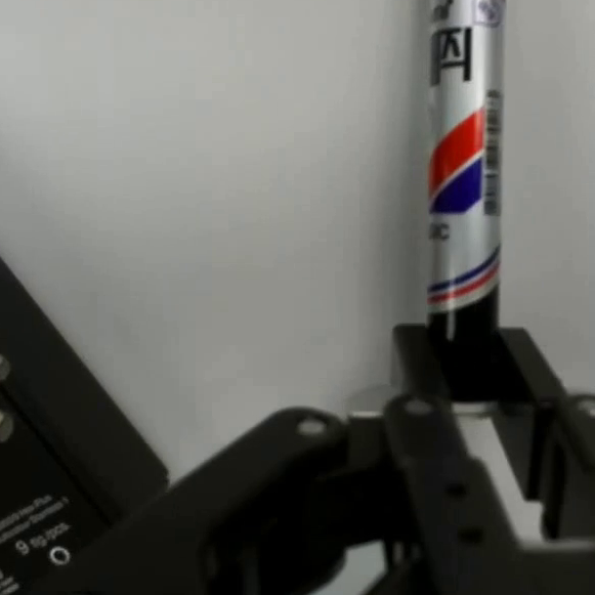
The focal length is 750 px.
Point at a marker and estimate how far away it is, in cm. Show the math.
Location: (465, 9)
Edge pixels: (433, 133), (498, 133)
Apparent size = 498 - 433 = 65 px
Actual size ~ 1.4 cm
Distance = focal length * actual size / apparent size = 750 * 1.4 / 65 = 16.2 cm
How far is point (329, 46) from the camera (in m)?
0.182
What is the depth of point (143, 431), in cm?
21.6
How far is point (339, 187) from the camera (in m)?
0.192
